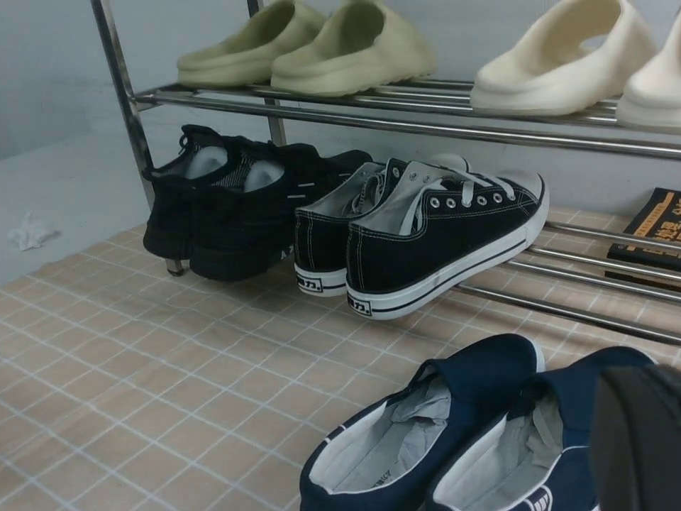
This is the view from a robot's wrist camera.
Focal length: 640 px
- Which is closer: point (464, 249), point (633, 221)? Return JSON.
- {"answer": "point (464, 249)"}
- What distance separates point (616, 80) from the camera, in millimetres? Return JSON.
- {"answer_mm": 545}
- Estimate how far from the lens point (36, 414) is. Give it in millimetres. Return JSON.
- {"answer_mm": 605}
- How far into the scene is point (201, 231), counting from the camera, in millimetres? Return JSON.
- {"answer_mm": 682}
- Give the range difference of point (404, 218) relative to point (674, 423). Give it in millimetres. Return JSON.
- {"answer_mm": 518}
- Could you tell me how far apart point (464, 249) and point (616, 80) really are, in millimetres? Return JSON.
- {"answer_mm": 201}
